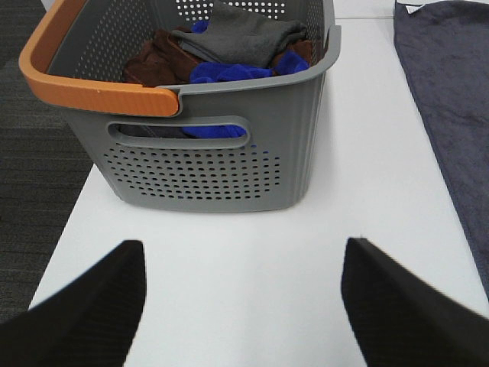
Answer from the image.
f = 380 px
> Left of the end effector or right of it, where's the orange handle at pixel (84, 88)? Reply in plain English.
The orange handle at pixel (84, 88) is positioned to the gripper's left.
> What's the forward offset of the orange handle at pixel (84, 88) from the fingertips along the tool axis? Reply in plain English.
Ignoring sideways offset, the orange handle at pixel (84, 88) is ahead of the fingertips along the gripper's axis by 18.1 centimetres.
